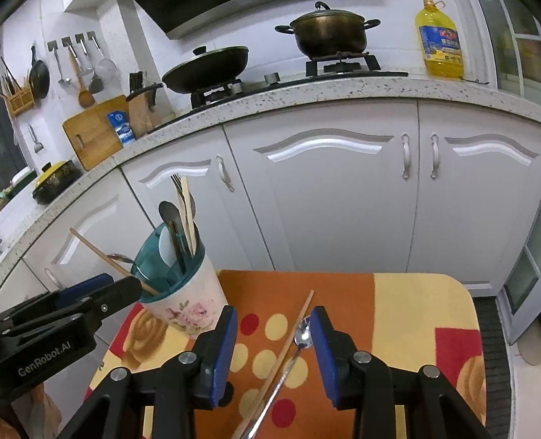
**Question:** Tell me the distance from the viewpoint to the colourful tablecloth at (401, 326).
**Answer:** about 24.0 cm

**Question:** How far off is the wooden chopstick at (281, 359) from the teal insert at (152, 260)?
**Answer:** about 22.7 cm

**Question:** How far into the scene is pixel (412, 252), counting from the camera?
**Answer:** about 59.0 cm

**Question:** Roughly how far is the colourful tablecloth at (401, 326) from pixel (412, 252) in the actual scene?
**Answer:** about 43.1 cm

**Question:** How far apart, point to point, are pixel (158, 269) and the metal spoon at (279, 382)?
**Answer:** about 22.8 cm

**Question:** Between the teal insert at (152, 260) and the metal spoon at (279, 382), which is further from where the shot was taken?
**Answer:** the teal insert

